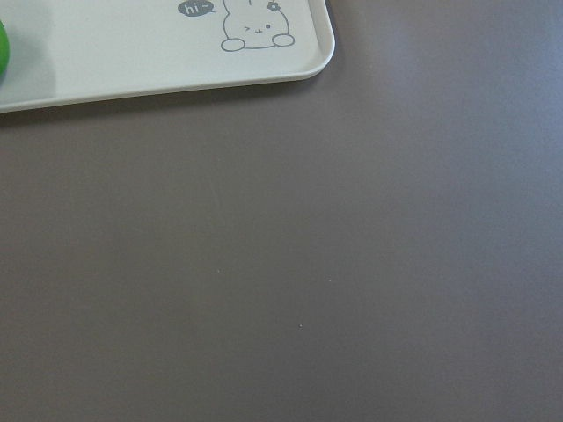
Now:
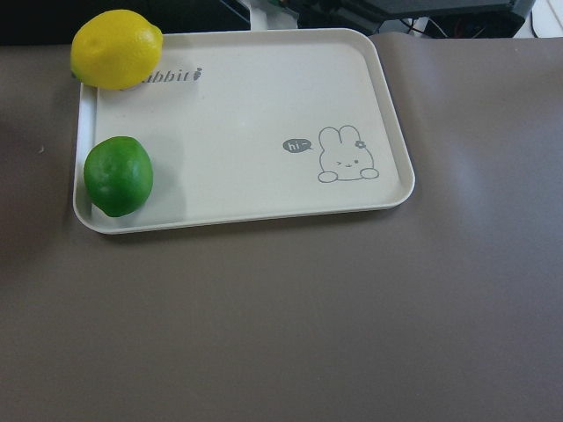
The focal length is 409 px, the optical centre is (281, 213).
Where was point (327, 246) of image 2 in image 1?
[231, 125]
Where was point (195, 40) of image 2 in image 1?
out of view
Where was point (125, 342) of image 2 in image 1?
out of view
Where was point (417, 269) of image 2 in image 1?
[335, 148]
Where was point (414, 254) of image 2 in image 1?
[333, 131]
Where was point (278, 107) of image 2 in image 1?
out of view
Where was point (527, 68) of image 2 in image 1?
out of view
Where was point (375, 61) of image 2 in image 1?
out of view
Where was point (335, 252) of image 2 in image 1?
[240, 132]
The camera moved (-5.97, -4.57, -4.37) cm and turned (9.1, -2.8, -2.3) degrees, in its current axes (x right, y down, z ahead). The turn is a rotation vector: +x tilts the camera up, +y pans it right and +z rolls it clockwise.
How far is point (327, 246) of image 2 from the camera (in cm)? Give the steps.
Match in image 1: (231, 125)
Lens distortion: small
Corrected for the turn = (231, 125) rotated by (-9.1, 2.8, 2.3) degrees = (254, 190)
Disparity in x = 254 - 327 = -73 px
Pixels from centre = 254 - 281 = -27 px
Depth = (focal length · move right - pixels from centre · move ahead) / disparity = (409 · (-5.97) - (-27) · (-4.37)) / (-73) = (-2441.73 - 117.99) / (-73) = -2559.72 / (-73) = 35.1 cm
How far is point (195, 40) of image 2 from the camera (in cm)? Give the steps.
Match in image 1: out of view, so can't triangulate
Estimated depth ≈ 42.2 cm
